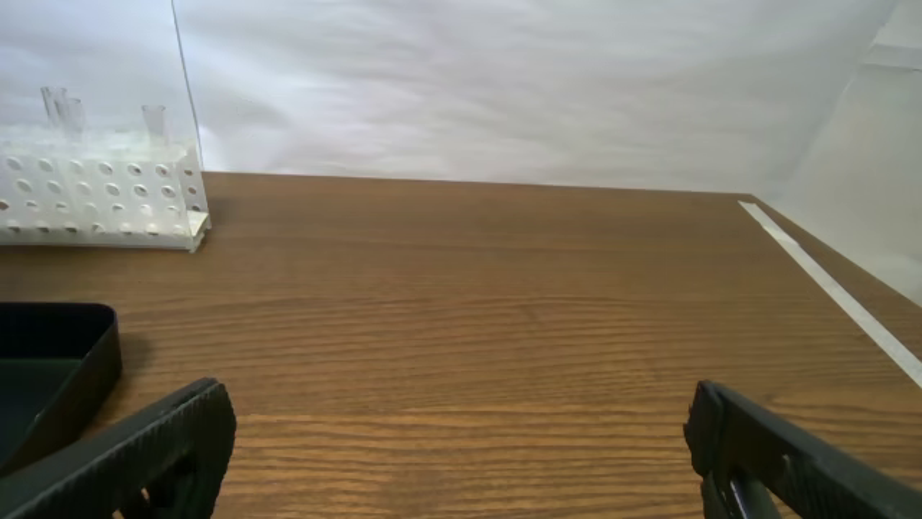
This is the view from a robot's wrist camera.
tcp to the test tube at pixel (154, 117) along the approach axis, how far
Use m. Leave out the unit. 0.330
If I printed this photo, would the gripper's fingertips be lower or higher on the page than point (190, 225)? lower
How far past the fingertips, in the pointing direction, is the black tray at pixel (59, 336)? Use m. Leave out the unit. 0.164
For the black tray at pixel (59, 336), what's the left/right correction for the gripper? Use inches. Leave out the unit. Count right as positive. -10.2
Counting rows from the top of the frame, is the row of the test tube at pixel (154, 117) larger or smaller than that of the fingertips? smaller
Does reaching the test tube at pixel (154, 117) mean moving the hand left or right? left
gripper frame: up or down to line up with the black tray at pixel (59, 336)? down
